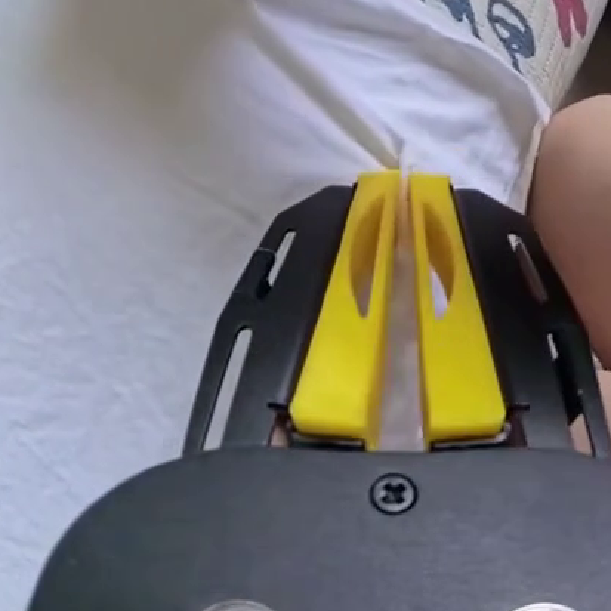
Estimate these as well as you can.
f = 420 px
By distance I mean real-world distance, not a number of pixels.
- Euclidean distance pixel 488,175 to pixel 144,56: 18.8 centimeters
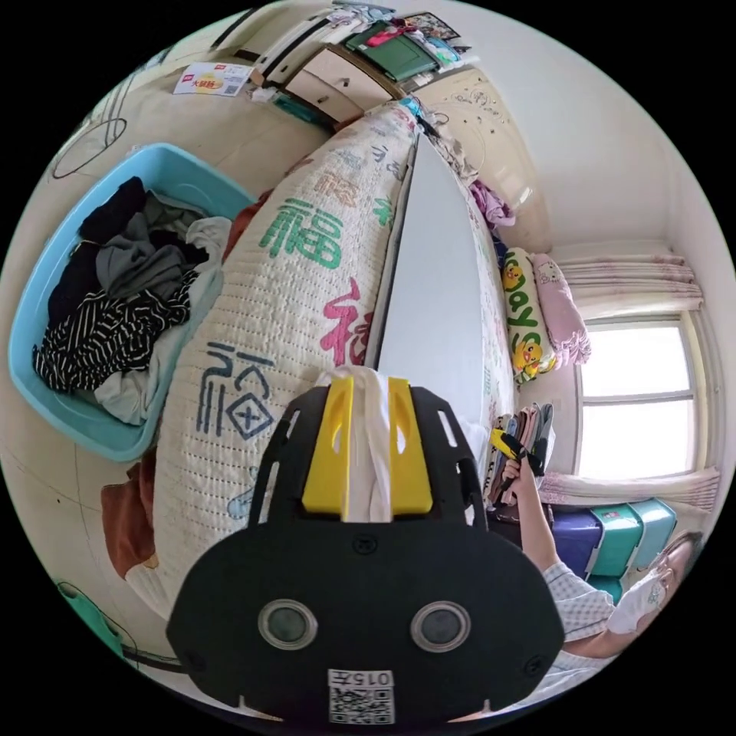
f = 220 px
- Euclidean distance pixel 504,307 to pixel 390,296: 144.6 centimeters
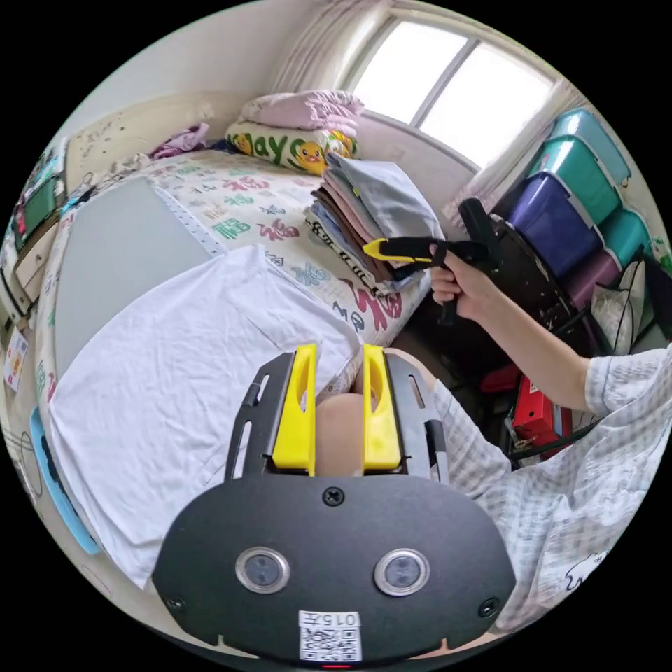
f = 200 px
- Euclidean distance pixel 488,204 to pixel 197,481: 163.1 centimeters
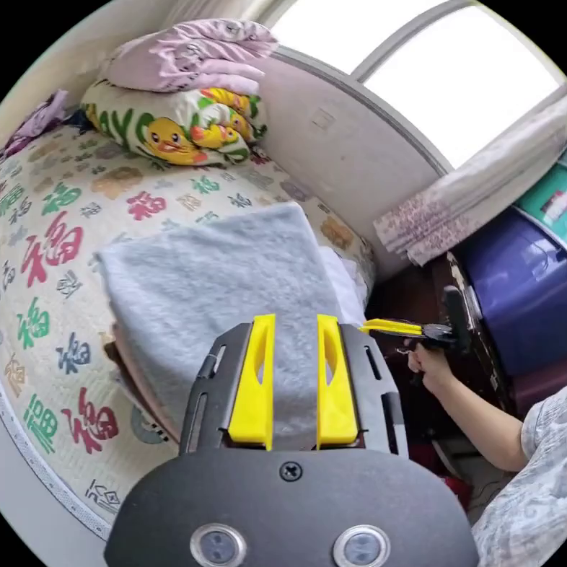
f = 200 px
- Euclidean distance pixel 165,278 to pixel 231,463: 21.8 centimeters
